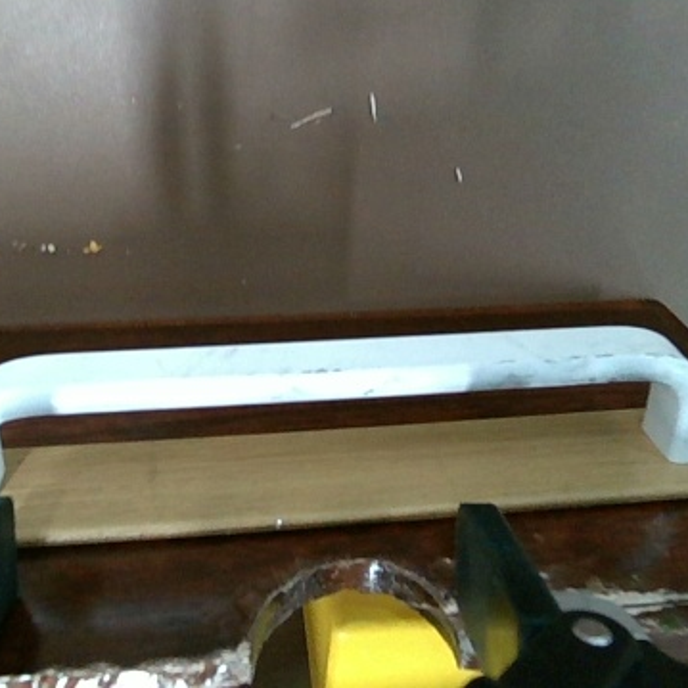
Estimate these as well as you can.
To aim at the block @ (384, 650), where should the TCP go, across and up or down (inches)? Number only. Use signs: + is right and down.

1.2, 1.0

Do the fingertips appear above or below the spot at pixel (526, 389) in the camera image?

below

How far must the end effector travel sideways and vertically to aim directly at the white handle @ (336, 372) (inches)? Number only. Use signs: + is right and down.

0.8, -1.4

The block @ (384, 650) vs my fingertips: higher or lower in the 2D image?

lower

